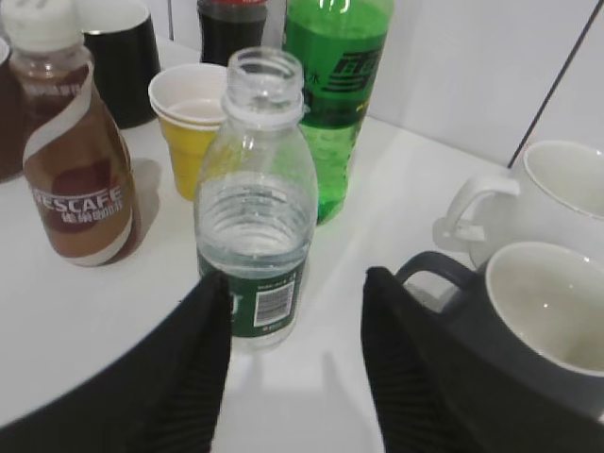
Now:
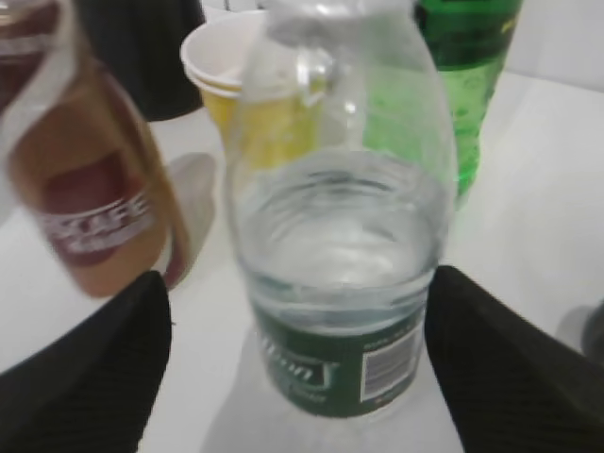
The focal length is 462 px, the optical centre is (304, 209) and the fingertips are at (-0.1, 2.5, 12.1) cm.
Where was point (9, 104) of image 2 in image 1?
[43, 124]
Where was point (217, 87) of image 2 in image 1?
[170, 117]
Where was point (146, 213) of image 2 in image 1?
[120, 200]
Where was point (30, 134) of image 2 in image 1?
[52, 144]
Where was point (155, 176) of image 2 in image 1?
[128, 176]
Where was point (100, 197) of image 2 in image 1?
[91, 187]
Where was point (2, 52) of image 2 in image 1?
[51, 92]
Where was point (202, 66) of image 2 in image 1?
[161, 100]
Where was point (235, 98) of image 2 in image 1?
[185, 127]
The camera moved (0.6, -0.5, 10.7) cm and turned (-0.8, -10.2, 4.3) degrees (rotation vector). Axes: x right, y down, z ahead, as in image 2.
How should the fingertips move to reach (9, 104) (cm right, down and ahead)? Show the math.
In image 1: (43, 124)
Lens distortion: small
Corrected for the turn = (43, 124) rotated by (0.8, 10.2, -4.3) degrees = (137, 140)
Disparity in x = 137 - 9 = 128 px
Pixels from centre = 137 - 304 = -167 px
Depth = (focal length × move right - pixels from centre × move ahead) / disparity = (462 × 0.6 - (-167) × 10.7) / 128 = (277.2 - (-1786.9)) / 128 = 2064.1 / 128 = 16.1 cm
Right of the camera ≈ -10.1 cm
Down from the camera ≈ -3.6 cm
Offset = (right, down, depth) - fingertips = (-10.1, -3.6, 16.1) - (-0.1, 2.5, 12.1) = (-10.0, -6.1, 4.0) cm
Would closing now pinch that exact spot? no
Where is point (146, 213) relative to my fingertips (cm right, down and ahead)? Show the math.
In image 1: (120, 200)
Lens distortion: small
Corrected for the turn = (120, 200) rotated by (0.8, 10.2, -4.3) degrees = (209, 204)
Disparity in x = 209 - 146 = 63 px
Pixels from centre = 209 - 304 = -95 px
Depth = (focal length × move right - pixels from centre × move ahead) / disparity = (462 × 0.6 - (-95) × 10.7) / 63 = (277.2 - (-1016.5)) / 63 = 1293.7 / 63 = 20.5 cm
Right of the camera = (x - centre x) × depth / focal length = (146 - 304) × 20.5 / 462 = -7.0 cm
Down from the camera = (y - centre y) × depth / focal length = (213 - 209) × 20.5 / 462 = 0.2 cm
Offset = (right, down, depth) - fingertips = (-7.0, 0.2, 20.5) - (-0.1, 2.5, 12.1) = (-6.9, -2.3, 8.4) cm
Would closing now pinch that exact spot? no
